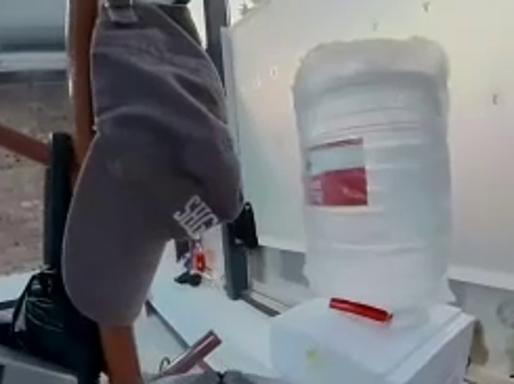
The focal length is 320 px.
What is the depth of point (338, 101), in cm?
43.8
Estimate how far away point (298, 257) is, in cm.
156.8
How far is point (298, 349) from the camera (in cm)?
54.2
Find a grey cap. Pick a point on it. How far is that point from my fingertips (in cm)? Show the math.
Where the fingertips would meet: at (207, 370), depth ~ 10.7 cm
Grey cap: at (156, 181), depth ~ 20.3 cm
Forward = object depth - fingertip depth = 20.3 - 10.7 = 9.6 cm
Right of the fingertips ~ -4.0 cm
Down from the fingertips ~ -7.9 cm
Distance = sqrt(forward**2 + right**2 + down**2) = sqrt(9.6**2 + (-4.0)**2 + (-7.9)**2) = 13.1 cm
